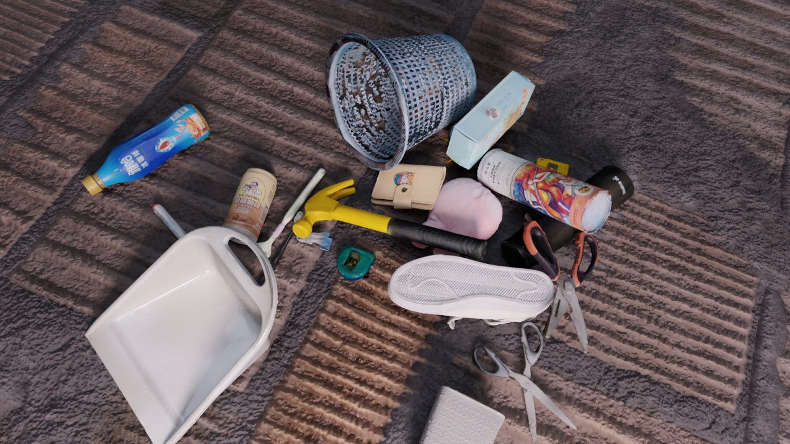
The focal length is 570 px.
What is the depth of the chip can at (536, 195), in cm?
89.6
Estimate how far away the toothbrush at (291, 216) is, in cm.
94.0
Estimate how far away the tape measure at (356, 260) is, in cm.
89.6
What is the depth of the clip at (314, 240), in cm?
91.7
